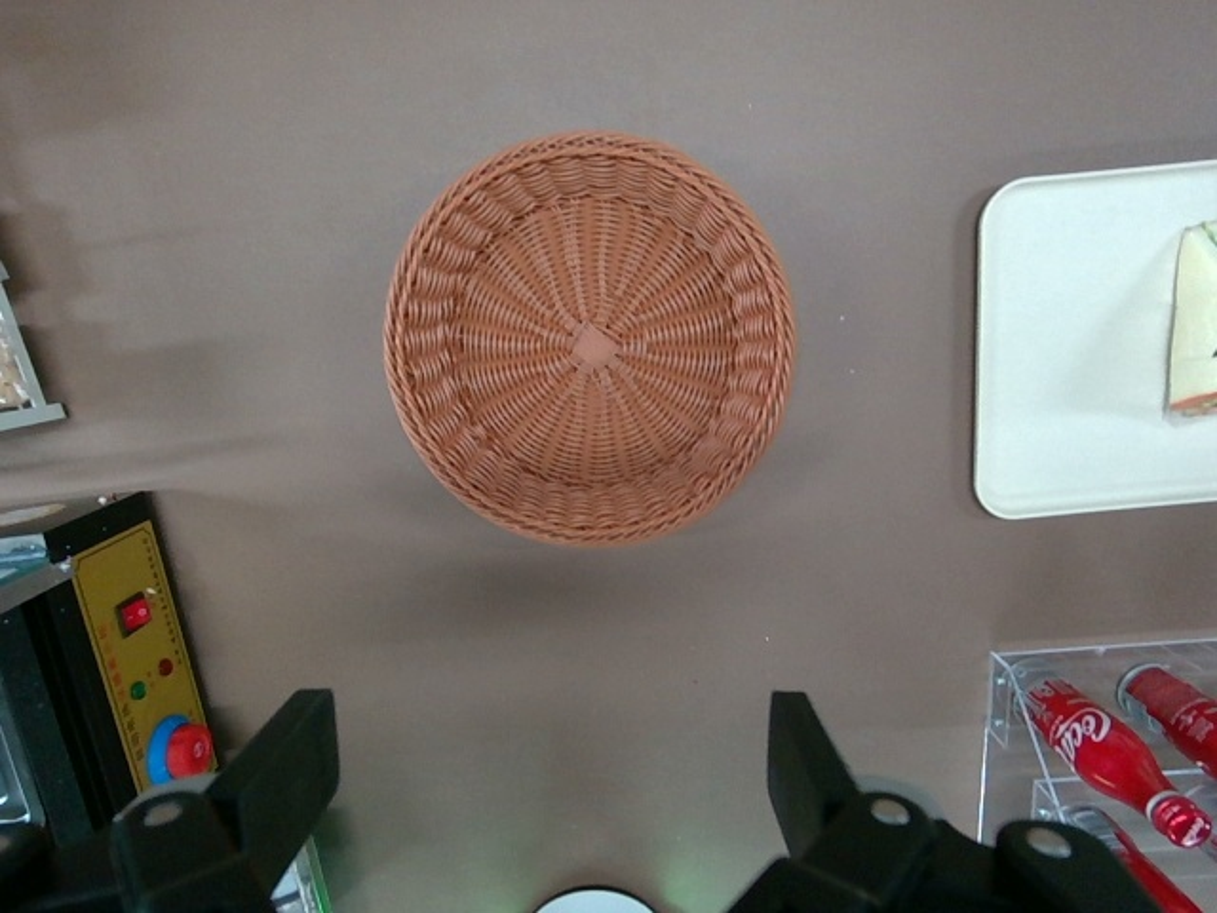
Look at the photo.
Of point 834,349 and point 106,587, point 106,587 is higher.
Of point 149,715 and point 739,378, point 149,715 is higher.
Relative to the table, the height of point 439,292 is 2.8 cm.
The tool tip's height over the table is 44.0 cm.
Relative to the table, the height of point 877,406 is 0.0 cm.
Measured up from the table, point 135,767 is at 11.1 cm.
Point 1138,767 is 13.8 cm above the table.
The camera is 58.8 cm above the table.
